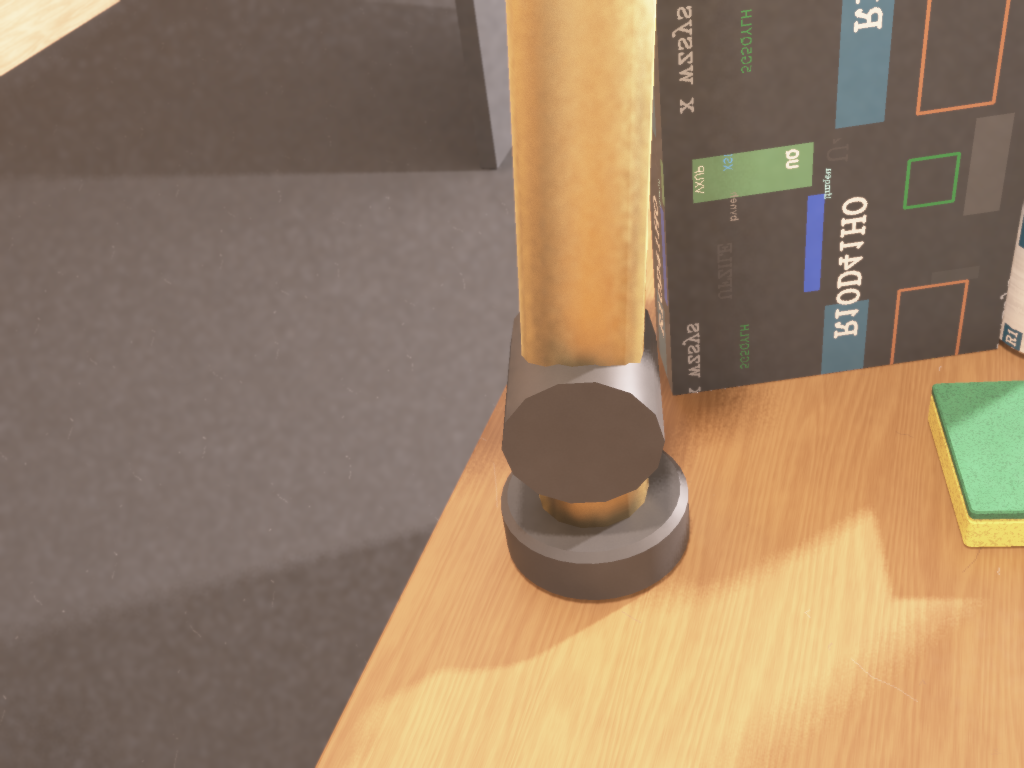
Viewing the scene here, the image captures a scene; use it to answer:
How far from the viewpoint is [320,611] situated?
1.481m

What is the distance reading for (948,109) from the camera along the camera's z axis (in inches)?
24.08

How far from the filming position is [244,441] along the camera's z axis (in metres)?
1.770

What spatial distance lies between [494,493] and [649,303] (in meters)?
0.205

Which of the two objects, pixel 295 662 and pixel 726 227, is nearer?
pixel 726 227

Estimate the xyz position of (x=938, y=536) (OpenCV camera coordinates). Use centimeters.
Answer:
(22.2, 7.9, 60.2)

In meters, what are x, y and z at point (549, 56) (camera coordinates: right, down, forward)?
(0.014, -0.123, 0.437)

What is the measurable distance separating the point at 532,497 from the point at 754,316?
18.1cm

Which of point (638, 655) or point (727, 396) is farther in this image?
point (727, 396)

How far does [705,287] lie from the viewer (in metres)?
0.669

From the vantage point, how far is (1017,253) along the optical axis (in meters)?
0.673

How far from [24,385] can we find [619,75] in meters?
1.750

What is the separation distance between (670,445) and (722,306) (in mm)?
87

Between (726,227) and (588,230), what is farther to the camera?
(726,227)

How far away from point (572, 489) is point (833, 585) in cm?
14.6

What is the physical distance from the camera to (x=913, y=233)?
657 mm

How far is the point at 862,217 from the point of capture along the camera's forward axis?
648 millimetres

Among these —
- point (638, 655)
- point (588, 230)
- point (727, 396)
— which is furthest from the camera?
point (727, 396)

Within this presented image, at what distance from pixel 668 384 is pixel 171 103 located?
240.5 centimetres

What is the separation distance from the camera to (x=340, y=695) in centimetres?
137.3

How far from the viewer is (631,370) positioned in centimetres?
53.1

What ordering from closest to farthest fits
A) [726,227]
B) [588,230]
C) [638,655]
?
1. [588,230]
2. [638,655]
3. [726,227]

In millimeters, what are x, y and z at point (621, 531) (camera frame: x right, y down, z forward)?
(55, 74, 584)
